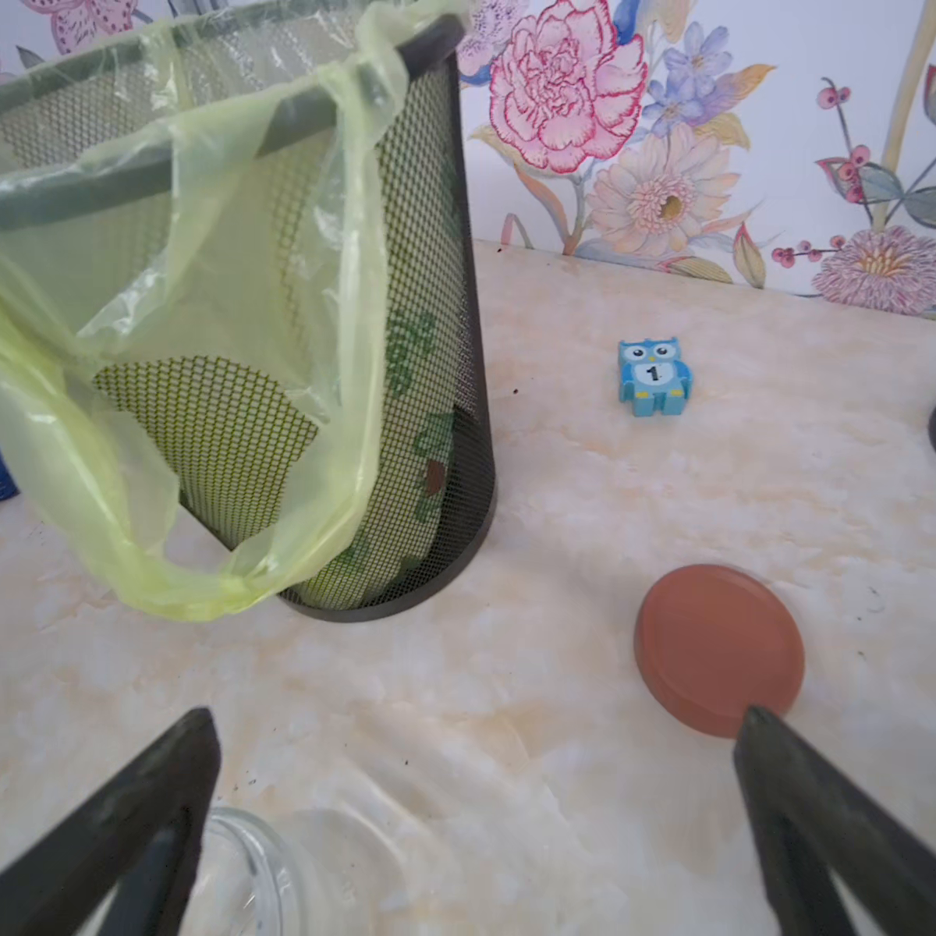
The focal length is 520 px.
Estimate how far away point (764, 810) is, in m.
0.09
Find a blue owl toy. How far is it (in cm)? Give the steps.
Position in the image: (650, 368)
Edge pixels: (619, 379), (691, 375)
Apparent size = √((691 − 619)² + (379 − 375)²) = 72 px
Actual size ≈ 5.5 cm
Depth = focal length × actual size ÷ apparent size = 520 × 5.5 ÷ 72 = 39.7 cm
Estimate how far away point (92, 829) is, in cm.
6.8
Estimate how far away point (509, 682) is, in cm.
29.9
